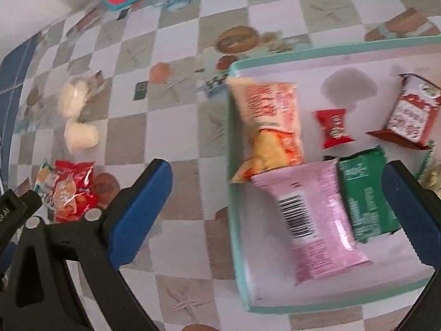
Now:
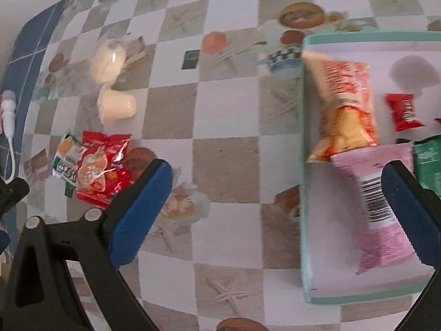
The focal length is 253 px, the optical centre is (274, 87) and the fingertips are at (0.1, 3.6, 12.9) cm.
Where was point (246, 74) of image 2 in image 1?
[187, 101]
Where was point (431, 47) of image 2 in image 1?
[367, 58]
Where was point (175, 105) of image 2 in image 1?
[130, 134]
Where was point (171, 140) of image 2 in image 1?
[128, 166]
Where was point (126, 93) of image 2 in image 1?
[89, 124]
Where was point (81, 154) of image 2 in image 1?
[55, 181]
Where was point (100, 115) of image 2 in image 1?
[67, 146]
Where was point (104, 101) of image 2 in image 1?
[70, 133]
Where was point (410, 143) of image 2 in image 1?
[334, 160]
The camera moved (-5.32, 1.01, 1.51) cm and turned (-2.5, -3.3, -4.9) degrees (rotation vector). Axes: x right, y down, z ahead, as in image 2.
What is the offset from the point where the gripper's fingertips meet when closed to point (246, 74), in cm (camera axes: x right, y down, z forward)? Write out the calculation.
In image 1: (187, 101)
Lens distortion: too large to triangulate
Depth ≈ 26.0 cm
Right of the camera = (x − centre x) × depth / focal length = (246 − 274) × 26.0 / 253 = -2.9 cm
Down from the camera = (y − centre y) × depth / focal length = (74 − 87) × 26.0 / 253 = -1.3 cm
Offset = (right, down, depth) − fingertips = (-2.9, -1.3, 26.0) − (0.1, 3.6, 12.9) = (-3.0, -4.9, 13.1) cm
Between the fingers? no
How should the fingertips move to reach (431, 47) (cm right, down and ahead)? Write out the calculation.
In image 1: (367, 58)
Lens distortion: too large to triangulate
Depth ≈ 23.1 cm
Right of the camera ≈ 16.9 cm
Down from the camera ≈ -4.2 cm
Offset = (right, down, depth) − fingertips = (16.9, -4.2, 23.1) − (0.1, 3.6, 12.9) = (16.8, -7.8, 10.2) cm
Between the fingers? no
